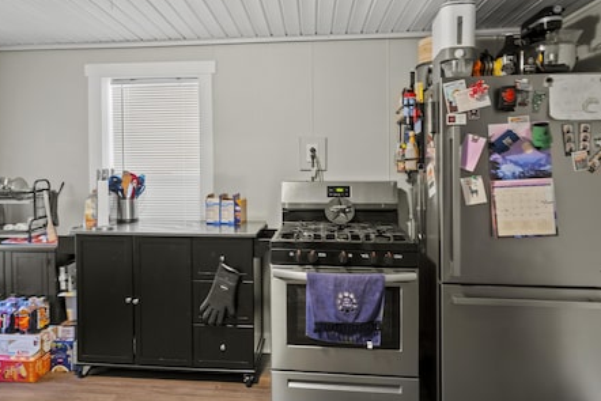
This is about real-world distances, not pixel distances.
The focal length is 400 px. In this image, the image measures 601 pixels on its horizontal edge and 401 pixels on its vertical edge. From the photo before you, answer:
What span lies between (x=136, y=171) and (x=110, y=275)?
884 millimetres

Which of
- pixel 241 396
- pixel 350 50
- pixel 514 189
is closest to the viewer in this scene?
pixel 514 189

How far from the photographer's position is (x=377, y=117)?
9.72 feet

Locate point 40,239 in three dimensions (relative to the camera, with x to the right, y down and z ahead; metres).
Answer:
(-1.85, 0.28, 2.79)

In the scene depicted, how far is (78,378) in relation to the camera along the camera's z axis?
2614mm

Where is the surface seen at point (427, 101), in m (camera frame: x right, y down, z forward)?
(0.74, -0.58, 2.35)

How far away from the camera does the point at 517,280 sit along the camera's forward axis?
211 centimetres

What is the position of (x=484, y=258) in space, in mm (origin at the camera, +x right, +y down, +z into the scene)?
(940, 295, 2118)

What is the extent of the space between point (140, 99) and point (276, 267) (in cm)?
179

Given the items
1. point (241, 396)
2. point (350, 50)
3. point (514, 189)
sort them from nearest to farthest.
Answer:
point (514, 189), point (241, 396), point (350, 50)

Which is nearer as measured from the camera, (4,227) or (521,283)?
(521,283)

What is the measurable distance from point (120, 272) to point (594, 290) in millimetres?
2669

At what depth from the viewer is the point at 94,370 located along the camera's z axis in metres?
2.71

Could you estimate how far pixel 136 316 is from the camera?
2.59m

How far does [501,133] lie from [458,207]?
0.42 meters

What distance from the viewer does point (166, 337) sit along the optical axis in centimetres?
258

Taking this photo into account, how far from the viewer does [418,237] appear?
8.71 ft

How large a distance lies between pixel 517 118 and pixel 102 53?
2.89 m

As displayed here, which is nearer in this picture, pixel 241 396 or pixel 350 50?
pixel 241 396

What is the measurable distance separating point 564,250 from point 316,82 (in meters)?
1.87

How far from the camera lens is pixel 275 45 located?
295cm

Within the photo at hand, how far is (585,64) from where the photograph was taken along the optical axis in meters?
2.45
